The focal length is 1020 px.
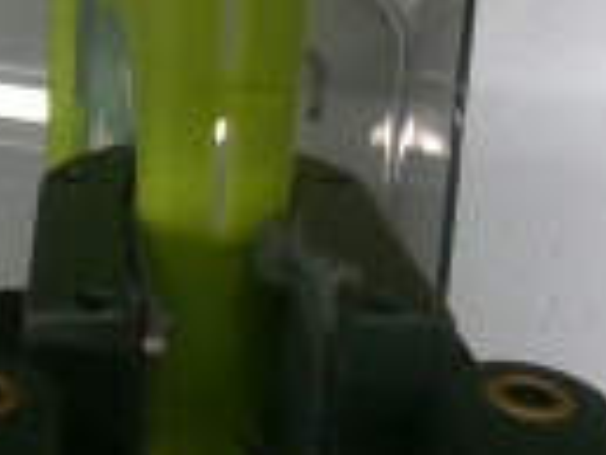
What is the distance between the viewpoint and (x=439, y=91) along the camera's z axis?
6.11 inches

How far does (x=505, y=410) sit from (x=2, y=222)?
0.611 feet

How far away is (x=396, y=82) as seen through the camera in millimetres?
249

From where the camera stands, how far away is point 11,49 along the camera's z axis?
25.0cm

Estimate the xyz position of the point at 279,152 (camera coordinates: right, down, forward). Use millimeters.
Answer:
(-2, -7, 90)

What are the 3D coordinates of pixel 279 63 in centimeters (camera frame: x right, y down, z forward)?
(-0.2, -1.4, 8.8)

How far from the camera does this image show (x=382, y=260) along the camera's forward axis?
0.284ft

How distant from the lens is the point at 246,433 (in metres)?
0.09

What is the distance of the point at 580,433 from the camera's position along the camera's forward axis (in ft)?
0.25

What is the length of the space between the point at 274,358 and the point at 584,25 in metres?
0.18

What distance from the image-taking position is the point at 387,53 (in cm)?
25.0

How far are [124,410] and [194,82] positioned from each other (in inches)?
1.11

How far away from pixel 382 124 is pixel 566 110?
0.04 meters

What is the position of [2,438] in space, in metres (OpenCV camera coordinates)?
(-0.020, 0.014, 0.066)

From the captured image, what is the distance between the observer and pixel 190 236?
0.09 metres

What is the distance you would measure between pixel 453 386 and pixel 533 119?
0.584 feet

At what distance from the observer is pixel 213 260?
91mm
